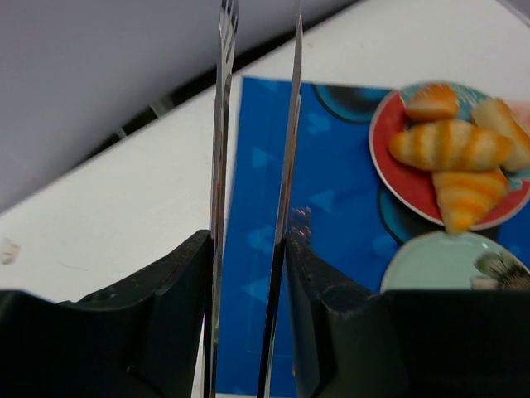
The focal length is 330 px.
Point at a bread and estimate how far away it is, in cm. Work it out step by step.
Position in the image: (492, 114)
Edges: (484, 100), (526, 167)
Apparent size = sqrt((526 - 484)**2 + (167 - 100)**2) = 79 px
Real size ~ 9.5 cm
Distance = focal length * real size / apparent size = 330 * 9.5 / 79 = 39.7 cm
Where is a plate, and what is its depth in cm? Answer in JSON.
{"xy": [411, 184], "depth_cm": 41.5}
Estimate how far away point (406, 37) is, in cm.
51.6
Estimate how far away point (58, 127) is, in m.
0.395
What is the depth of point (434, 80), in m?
0.490
